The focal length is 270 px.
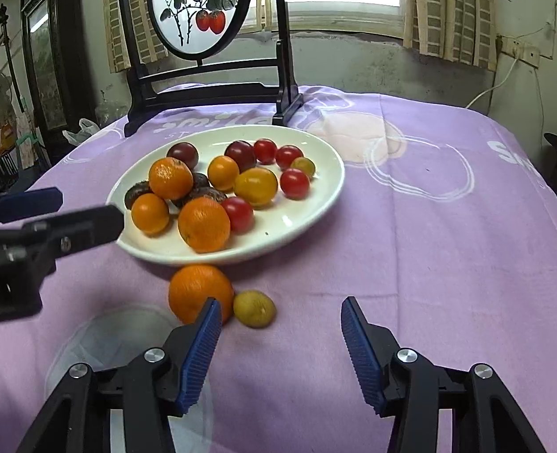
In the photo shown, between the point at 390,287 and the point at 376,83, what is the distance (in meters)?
0.98

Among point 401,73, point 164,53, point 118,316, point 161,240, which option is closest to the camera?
point 118,316

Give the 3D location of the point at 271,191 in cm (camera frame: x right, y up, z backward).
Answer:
(-0.7, 3.2, -24.9)

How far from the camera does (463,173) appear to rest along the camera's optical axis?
283mm

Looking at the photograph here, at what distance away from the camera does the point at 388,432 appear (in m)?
0.12

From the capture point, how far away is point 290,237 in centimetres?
19.7

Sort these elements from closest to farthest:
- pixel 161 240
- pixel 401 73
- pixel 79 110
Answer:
pixel 161 240 → pixel 401 73 → pixel 79 110

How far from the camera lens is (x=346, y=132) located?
374 millimetres

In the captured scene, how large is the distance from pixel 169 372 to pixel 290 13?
1.15 m

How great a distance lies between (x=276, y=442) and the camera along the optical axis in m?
0.12

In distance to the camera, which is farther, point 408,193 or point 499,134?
point 499,134

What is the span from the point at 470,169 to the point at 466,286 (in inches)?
7.57

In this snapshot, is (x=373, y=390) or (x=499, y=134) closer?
(x=373, y=390)

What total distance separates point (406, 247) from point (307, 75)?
3.177 ft

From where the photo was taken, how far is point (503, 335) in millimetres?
141

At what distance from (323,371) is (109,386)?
0.422 ft

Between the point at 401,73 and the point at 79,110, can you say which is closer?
the point at 401,73

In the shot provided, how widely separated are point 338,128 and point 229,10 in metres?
0.27

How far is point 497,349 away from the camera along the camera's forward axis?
0.14 meters

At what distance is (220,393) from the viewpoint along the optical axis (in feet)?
0.48

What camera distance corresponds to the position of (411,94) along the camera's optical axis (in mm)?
879

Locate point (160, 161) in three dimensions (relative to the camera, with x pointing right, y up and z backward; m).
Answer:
(-0.110, 0.062, -0.235)

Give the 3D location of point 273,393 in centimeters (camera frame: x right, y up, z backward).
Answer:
(-0.3, -10.2, -14.4)
